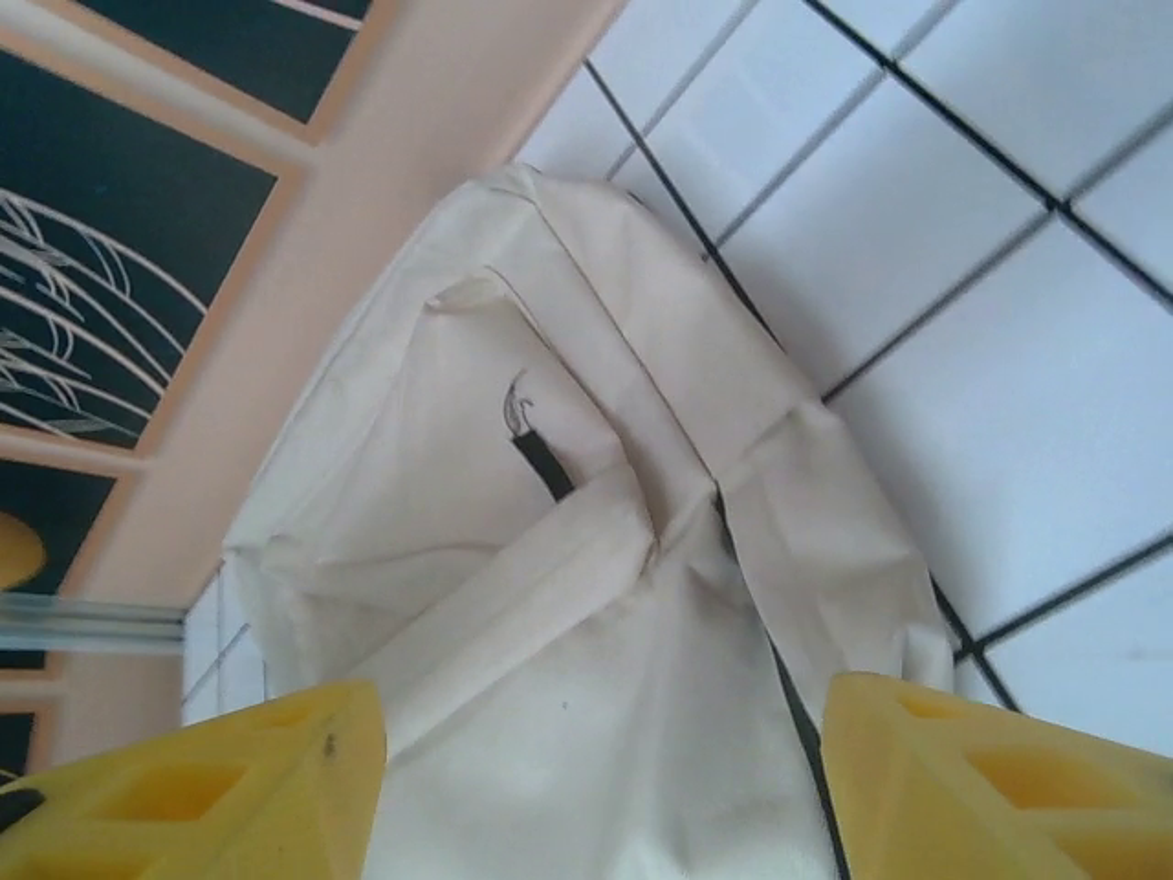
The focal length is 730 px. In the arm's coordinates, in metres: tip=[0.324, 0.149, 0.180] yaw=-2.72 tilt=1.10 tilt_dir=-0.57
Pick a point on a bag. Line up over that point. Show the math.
Bag: pixel (547, 486)
Spot straight below the gripper: (1054, 718)
Offset right in the picture ≈ -0.147 m
Offset up in the picture ≈ 0.093 m
Picture right, in the arm's axes = (cos(yaw), sin(yaw)) = (cos(-2.72), sin(-2.72)) = (-0.912, -0.409)
Picture up, in the arm's axes = (-sin(yaw), cos(yaw)) = (0.409, -0.912)
Move = offset right * picture right + offset up * picture up = -0.147 * (-0.912, -0.409) + 0.093 * (0.409, -0.912) = (0.172, -0.025) m
Goal = tip + move = (0.324, 0.149) + (0.172, -0.025) = (0.496, 0.124) m
Distance to move = sqrt(0.172^2 + (-0.025)^2) = 0.174 m
Lined up before the move (within 0.02 m)? 0.174 >= 0.02, so no
